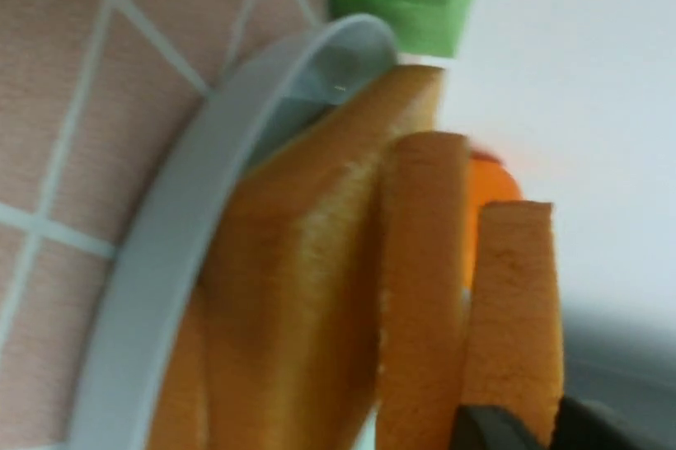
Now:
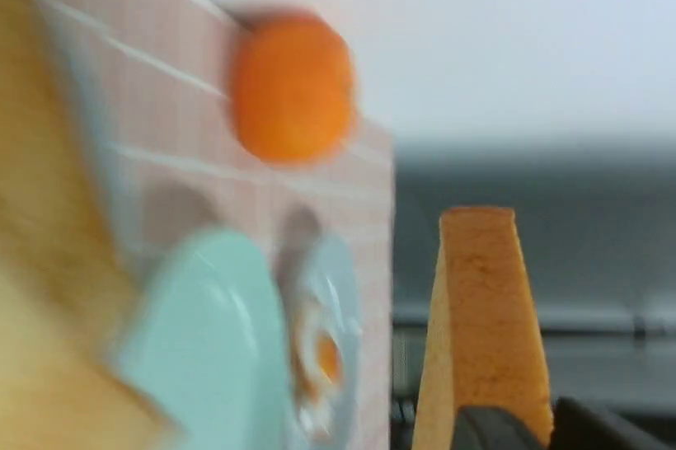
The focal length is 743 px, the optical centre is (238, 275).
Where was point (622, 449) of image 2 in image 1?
on the gripper
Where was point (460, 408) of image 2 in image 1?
on the gripper
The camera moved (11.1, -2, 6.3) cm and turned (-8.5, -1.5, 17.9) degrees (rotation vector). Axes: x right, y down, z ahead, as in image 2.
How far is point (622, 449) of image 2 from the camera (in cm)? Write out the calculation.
Match in image 1: it moves with the camera, so can't triangulate
Depth by eye: about 10.1 cm
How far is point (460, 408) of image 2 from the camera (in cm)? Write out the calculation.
Match in image 1: it moves with the camera, so can't triangulate
Depth by eye: about 11.3 cm
